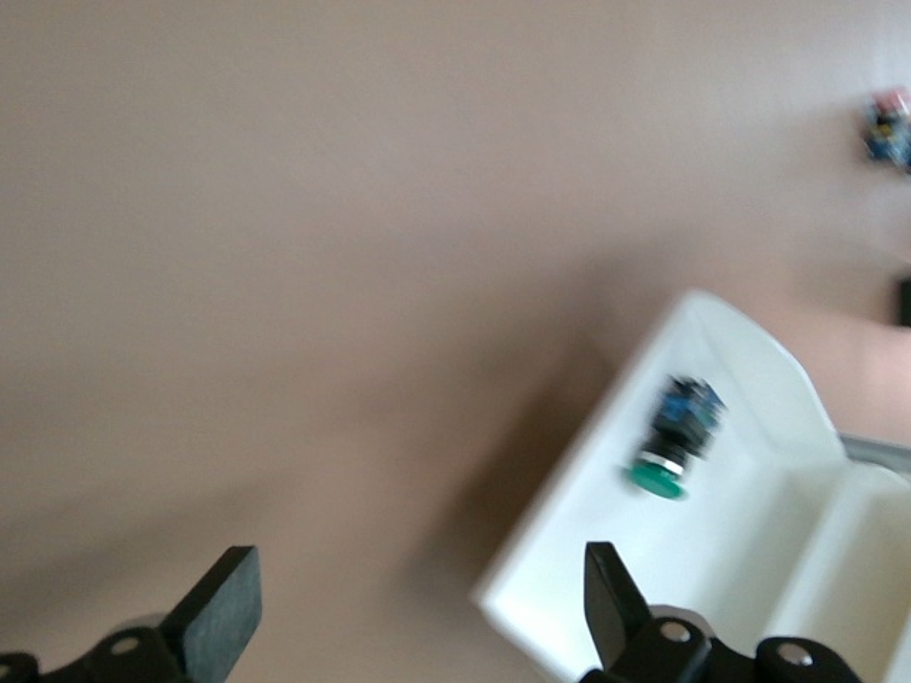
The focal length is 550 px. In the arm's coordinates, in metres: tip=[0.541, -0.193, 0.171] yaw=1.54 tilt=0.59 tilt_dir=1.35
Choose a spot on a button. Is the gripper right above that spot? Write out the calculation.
Button: pixel (678, 434)
Where the gripper would land: (268, 411)
Error right in the picture ≈ 0.237 m
Error up in the picture ≈ -0.037 m
Picture right, in the arm's axes = (cos(yaw), sin(yaw)) = (cos(1.54), sin(1.54)) = (0.031, 1.000)
Picture up, in the arm's axes = (-sin(yaw), cos(yaw)) = (-1.000, 0.031)
Move = error right * picture right + error up * picture up = 0.237 * (0.031, 1.000) + (-0.037) * (-1.000, 0.031) = (0.044, 0.236) m
New position = tip + move = (0.541, -0.193) + (0.044, 0.236) = (0.585, 0.043) m
Distance to move = sqrt(0.044^2 + 0.236^2) = 0.240 m
Lined up (within 0.02 m)? 0.240 >= 0.02, so no
